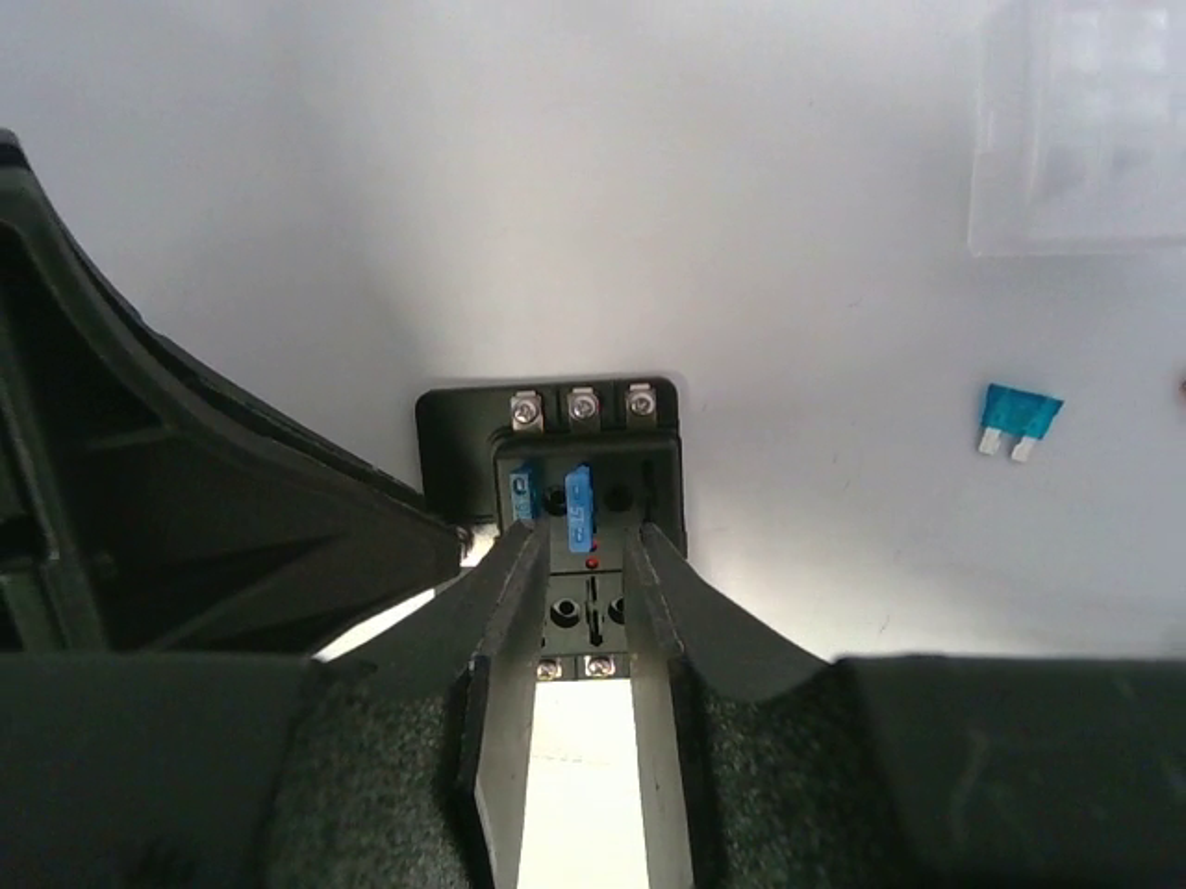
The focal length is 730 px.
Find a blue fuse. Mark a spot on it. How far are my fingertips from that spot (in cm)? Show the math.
Where the fingertips would meet: at (570, 537), depth ≈ 14.9 cm
Blue fuse: at (1014, 412), depth ≈ 19.7 cm
Ahead = object depth − fingertip depth = 19.7 − 14.9 = 4.8 cm
Right of the fingertips ≈ 11.9 cm
Down from the fingertips ≈ -2.8 cm
Distance = √(ahead² + right² + down²) = √(4.8² + 11.9² + (-2.8)²) = 13.1 cm
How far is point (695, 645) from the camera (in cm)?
8.3
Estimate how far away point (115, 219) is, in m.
0.19
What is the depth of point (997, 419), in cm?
19.7
